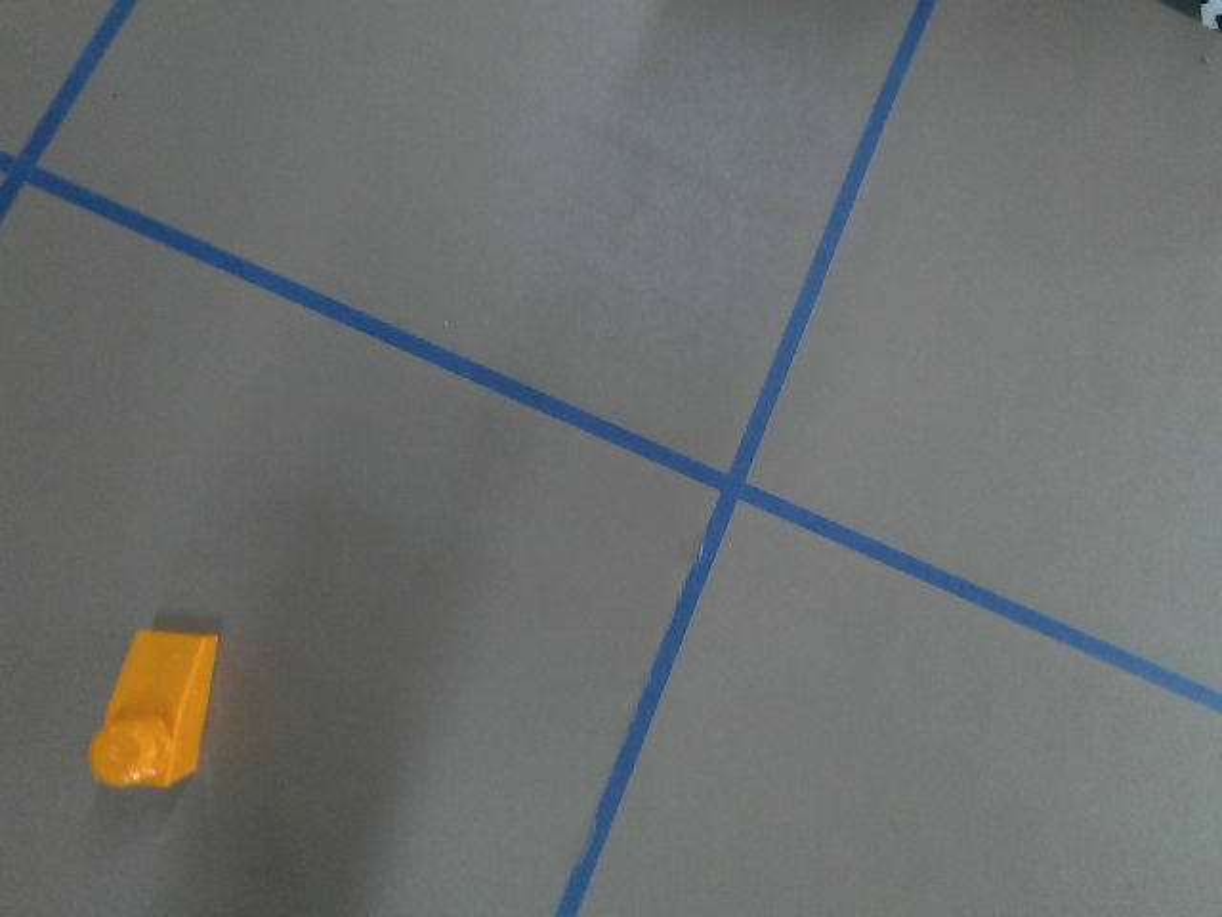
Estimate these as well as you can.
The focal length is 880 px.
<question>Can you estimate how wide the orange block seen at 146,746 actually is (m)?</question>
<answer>I'd estimate 0.042 m.</answer>
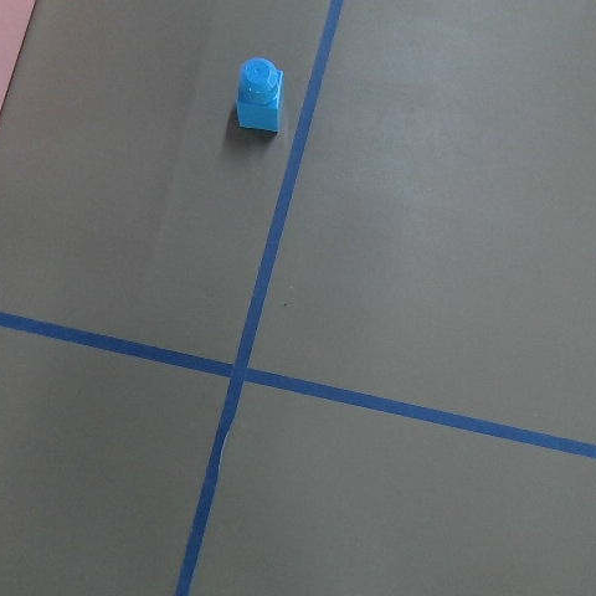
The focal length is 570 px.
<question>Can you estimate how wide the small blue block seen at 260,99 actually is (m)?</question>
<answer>I'd estimate 0.031 m.</answer>
